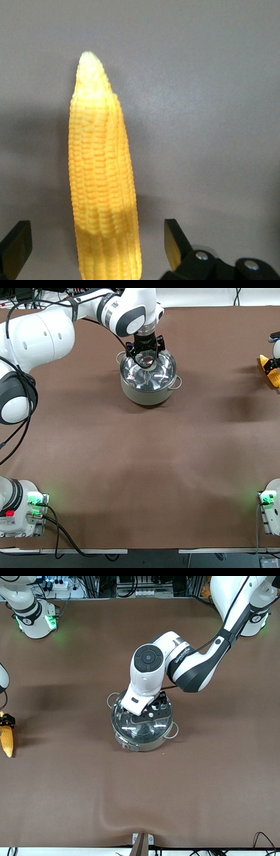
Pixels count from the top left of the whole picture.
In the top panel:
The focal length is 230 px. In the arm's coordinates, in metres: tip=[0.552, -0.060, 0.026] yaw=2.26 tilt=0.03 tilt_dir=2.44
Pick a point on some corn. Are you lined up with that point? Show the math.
Corn: at (100, 169)
Where the gripper would land: (98, 223)
Gap right in the picture ≈ 0.004 m
Gap up in the picture ≈ 0.044 m
Picture right, in the arm's axes = (cos(yaw), sin(yaw)) = (cos(2.26), sin(2.26)) = (-0.636, 0.772)
Picture up, in the arm's axes = (-sin(yaw), cos(yaw)) = (-0.772, -0.636)
Move = gap right × picture right + gap up × picture up = 0.004 × (-0.636, 0.772) + 0.044 × (-0.772, -0.636) = (-0.037, -0.025) m
Target = tip + move = (0.552, -0.060) + (-0.037, -0.025) = (0.515, -0.085) m
Distance to move = √((-0.037)² + (-0.025)²) = 0.045 m
Lined up (within 0.02 m)? 0.045 ≥ 0.02, so no
